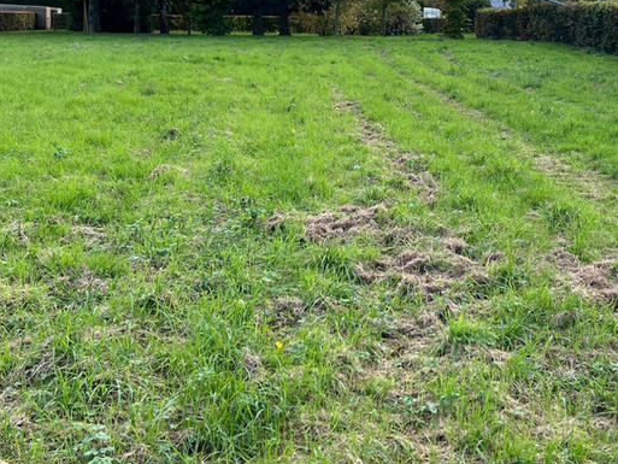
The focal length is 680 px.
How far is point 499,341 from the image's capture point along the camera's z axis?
10.9ft

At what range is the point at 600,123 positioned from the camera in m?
8.28

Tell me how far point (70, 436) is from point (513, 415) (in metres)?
1.69

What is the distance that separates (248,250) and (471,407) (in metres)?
2.05

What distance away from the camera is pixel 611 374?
2980mm

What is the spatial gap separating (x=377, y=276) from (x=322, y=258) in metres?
0.40

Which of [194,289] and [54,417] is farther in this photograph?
[194,289]

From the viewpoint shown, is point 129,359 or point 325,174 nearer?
point 129,359

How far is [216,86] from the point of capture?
11486 millimetres

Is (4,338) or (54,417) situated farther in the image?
(4,338)

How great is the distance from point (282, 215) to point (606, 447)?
3.04 metres

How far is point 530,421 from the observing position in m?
2.72

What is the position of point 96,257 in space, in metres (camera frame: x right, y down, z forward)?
(-1.24, 0.13, 4.33)

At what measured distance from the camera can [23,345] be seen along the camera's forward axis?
3.43 meters

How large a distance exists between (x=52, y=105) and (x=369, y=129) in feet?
13.6

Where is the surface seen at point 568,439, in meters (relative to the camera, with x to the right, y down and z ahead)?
(0.99, 0.79, 2.59)

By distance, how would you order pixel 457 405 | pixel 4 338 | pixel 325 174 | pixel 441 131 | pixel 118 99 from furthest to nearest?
1. pixel 118 99
2. pixel 441 131
3. pixel 325 174
4. pixel 4 338
5. pixel 457 405

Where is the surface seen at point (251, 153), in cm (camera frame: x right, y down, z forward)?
(-56, -81, 696)

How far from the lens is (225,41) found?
84.8 ft

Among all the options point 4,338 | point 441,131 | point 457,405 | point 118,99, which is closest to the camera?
point 457,405

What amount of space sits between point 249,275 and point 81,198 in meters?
2.02

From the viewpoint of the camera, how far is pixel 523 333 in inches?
133

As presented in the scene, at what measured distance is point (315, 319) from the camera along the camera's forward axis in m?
3.59
